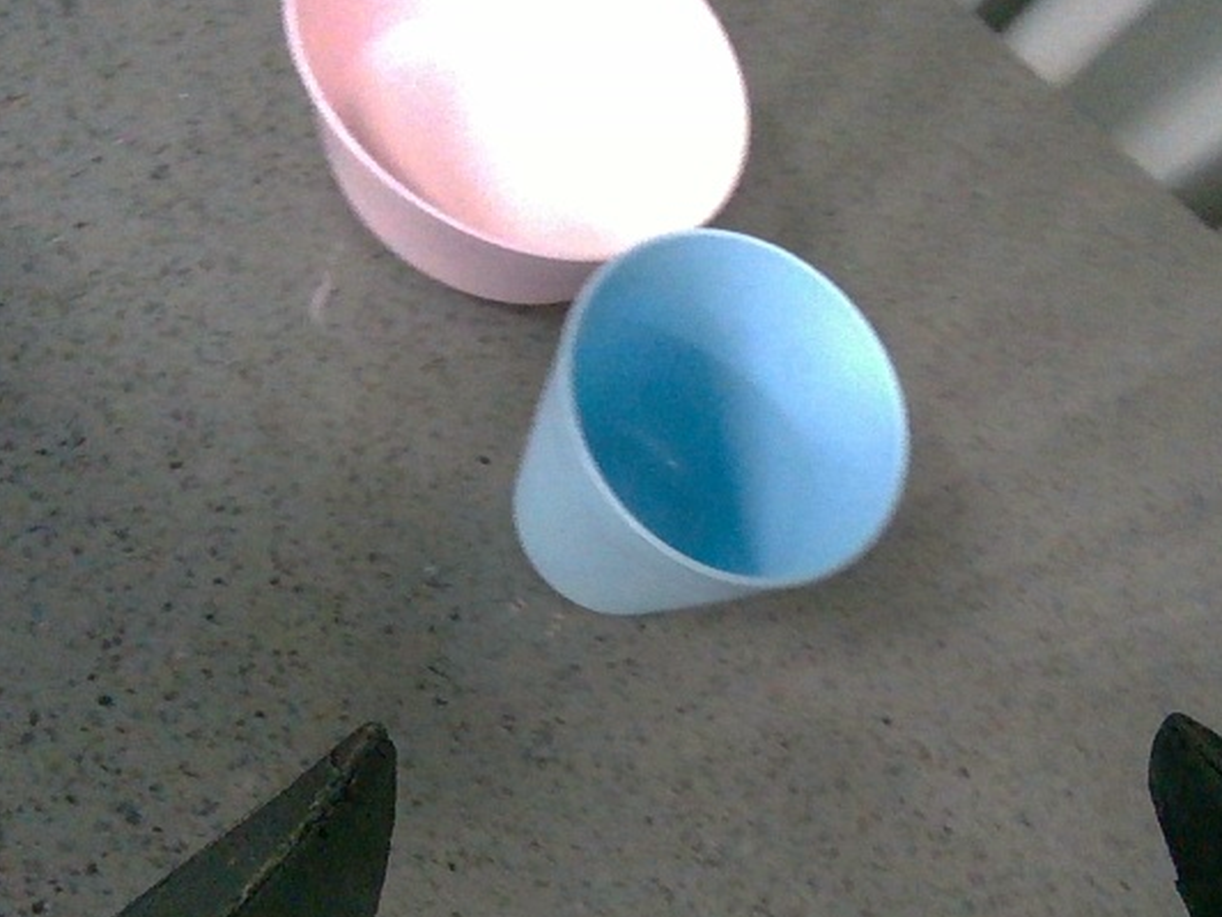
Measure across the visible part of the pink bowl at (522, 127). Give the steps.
Physical span ≈ 11.1 cm
Edges: (322, 140), (747, 140)
Apparent span = 747 - 322 = 425 px
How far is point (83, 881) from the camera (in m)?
0.179
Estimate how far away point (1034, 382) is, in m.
0.347
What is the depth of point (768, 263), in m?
0.197
